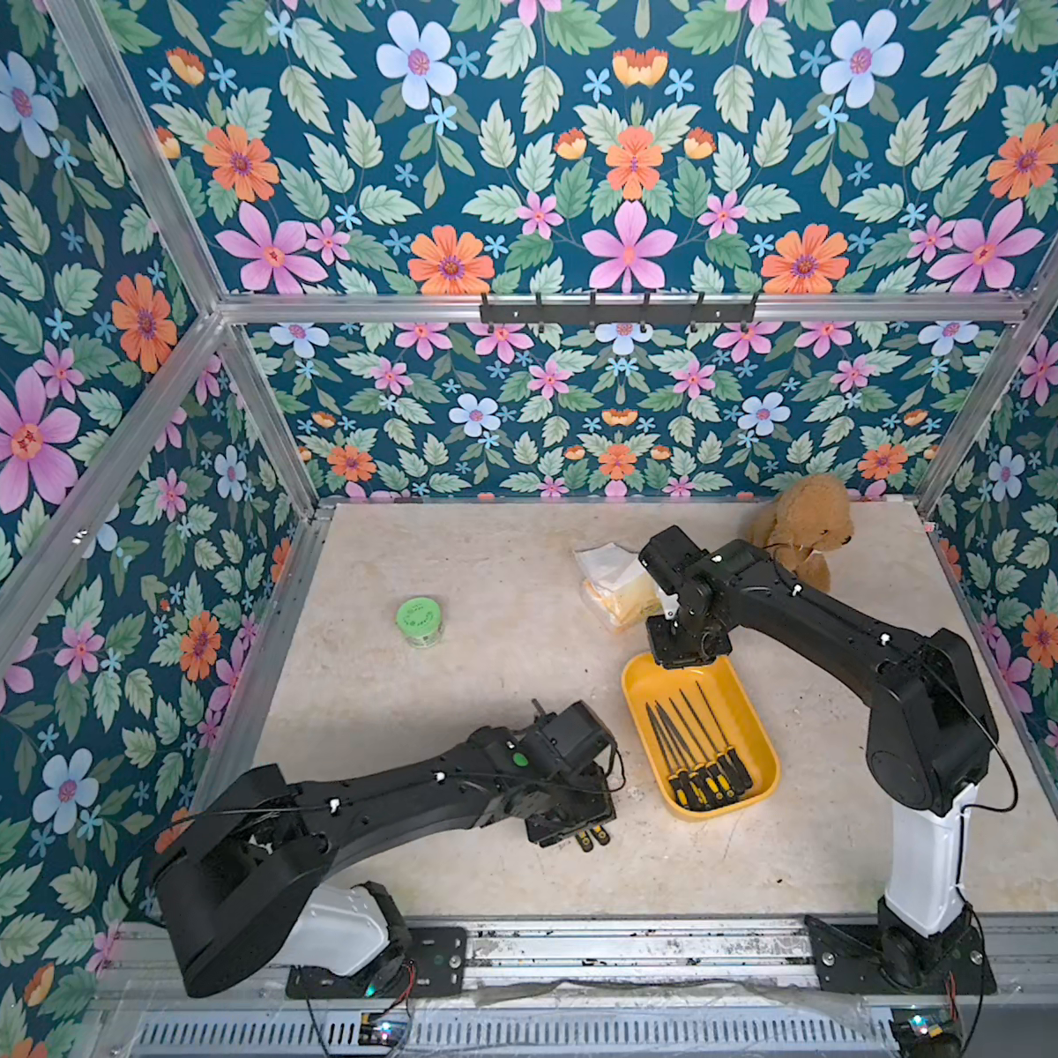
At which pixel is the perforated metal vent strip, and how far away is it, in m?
(746, 1025), 0.716 m
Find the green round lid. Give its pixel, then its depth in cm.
(420, 619), 100.5 cm
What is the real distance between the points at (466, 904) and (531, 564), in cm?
54.1
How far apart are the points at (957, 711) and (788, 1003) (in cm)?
41.9
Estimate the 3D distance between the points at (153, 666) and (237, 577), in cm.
23.0
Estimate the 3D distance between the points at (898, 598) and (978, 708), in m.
0.612
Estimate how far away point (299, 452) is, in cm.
118.0
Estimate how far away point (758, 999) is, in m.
0.732
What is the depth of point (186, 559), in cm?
92.1
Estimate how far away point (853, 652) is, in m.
0.547
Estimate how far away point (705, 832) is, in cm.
85.0
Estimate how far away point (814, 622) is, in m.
0.584
